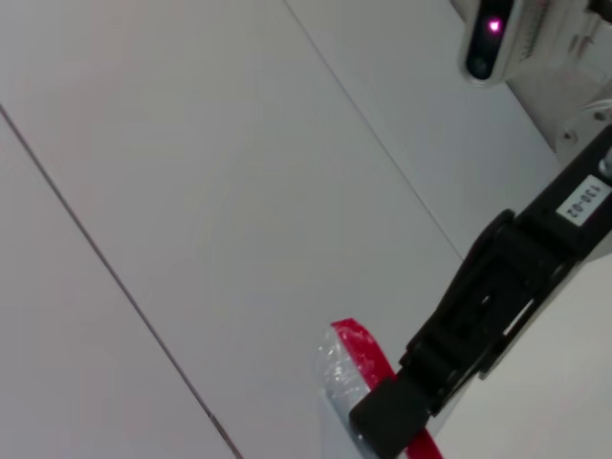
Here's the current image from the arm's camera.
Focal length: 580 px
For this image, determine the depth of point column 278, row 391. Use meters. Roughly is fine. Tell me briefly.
Roughly 0.47 m from the viewpoint.
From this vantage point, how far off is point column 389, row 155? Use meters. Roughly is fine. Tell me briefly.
It's roughly 0.65 m from the lens.
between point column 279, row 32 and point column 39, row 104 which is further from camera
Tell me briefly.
Point column 279, row 32, by depth.
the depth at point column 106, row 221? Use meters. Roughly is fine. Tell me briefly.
Around 0.43 m.
